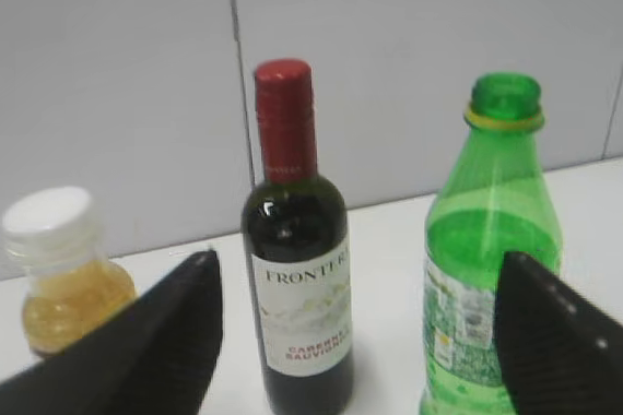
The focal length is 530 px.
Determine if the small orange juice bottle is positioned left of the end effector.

yes

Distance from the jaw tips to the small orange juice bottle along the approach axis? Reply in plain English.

Looks like 12.4 centimetres.

